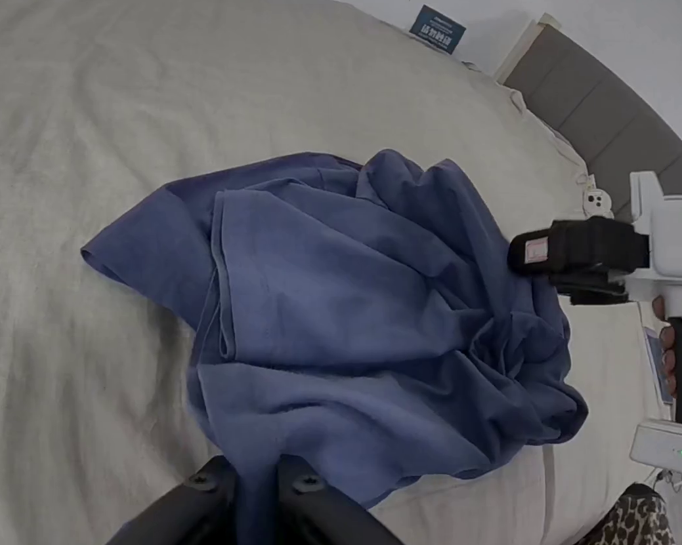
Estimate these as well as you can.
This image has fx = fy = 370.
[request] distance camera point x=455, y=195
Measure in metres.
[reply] Looks like 0.287 m.
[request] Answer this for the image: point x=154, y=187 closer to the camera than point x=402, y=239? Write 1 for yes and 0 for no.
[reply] 1
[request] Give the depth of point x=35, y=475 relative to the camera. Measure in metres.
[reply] Approximately 0.109 m.
